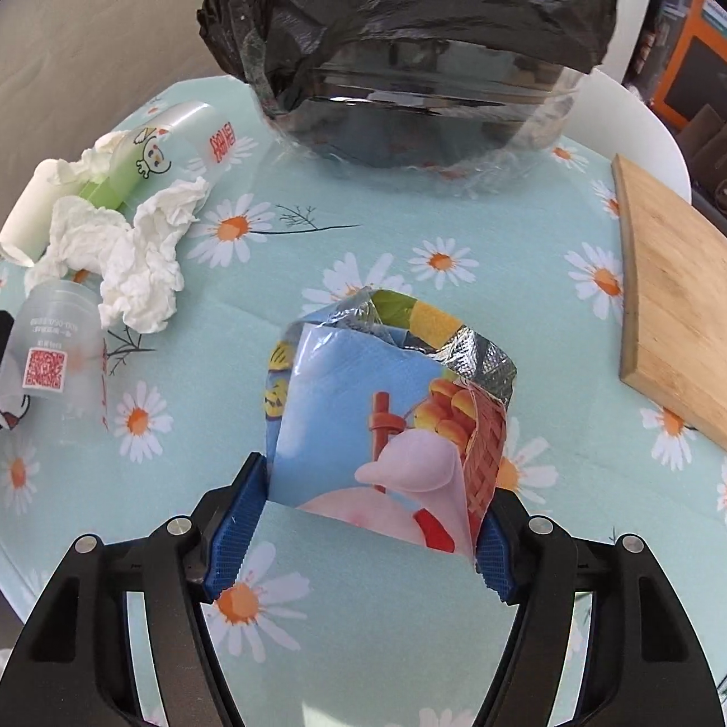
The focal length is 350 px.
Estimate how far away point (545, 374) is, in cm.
15.5
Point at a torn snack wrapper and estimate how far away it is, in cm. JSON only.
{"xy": [385, 402], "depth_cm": 9.4}
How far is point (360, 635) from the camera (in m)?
0.12
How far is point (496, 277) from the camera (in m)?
0.17
